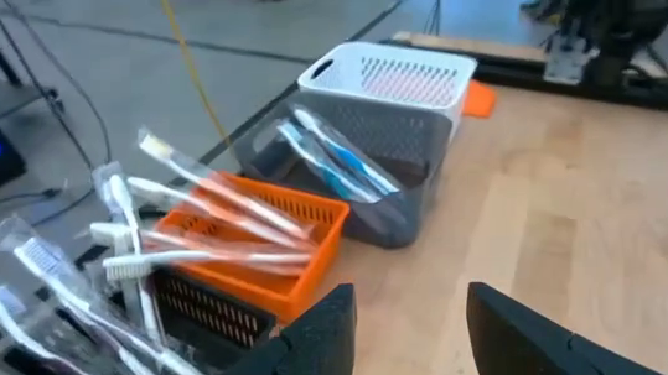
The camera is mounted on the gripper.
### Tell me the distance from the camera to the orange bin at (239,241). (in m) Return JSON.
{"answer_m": 0.357}

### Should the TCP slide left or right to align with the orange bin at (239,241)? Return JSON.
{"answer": "left"}

